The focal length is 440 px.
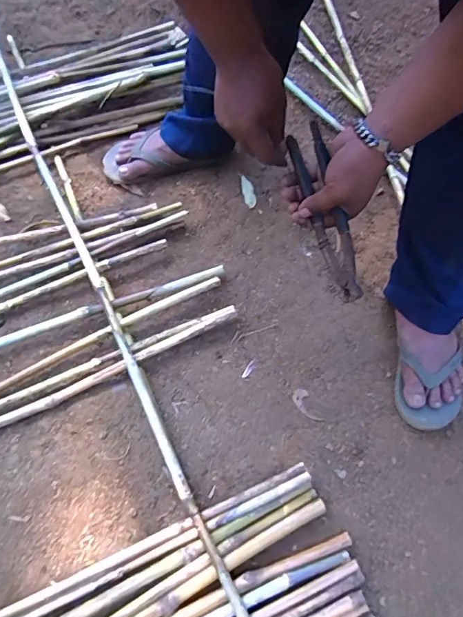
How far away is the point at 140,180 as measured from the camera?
897mm

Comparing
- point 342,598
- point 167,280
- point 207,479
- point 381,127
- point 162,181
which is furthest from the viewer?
point 162,181

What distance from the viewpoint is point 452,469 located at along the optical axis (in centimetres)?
69.5

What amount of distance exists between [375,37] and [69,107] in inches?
31.11

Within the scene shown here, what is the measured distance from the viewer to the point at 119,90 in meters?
0.889

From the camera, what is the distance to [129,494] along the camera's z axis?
0.656 m

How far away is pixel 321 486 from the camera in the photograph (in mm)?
671

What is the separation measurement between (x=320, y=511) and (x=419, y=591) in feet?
0.561

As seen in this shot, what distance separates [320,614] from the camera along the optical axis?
1.865 ft

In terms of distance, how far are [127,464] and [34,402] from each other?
17.5 cm

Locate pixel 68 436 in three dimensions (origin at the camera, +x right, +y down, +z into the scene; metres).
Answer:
(-0.254, 0.200, 0.681)

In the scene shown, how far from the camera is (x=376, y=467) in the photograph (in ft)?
2.254

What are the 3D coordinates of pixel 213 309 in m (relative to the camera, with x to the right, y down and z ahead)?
(-0.032, 0.001, 0.792)

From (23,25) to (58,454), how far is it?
1.068 metres

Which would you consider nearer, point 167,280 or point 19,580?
point 19,580

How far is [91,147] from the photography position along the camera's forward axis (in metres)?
0.925

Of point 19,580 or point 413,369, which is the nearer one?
point 19,580

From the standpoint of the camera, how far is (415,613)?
0.601m

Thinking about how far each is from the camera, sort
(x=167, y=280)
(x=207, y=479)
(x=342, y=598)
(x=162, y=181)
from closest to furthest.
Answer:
(x=342, y=598) → (x=207, y=479) → (x=167, y=280) → (x=162, y=181)

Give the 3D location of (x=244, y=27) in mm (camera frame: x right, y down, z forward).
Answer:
(14, -298, 462)

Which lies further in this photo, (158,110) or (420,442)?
(158,110)

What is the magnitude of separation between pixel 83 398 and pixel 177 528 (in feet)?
0.808

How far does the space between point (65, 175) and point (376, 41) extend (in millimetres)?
853
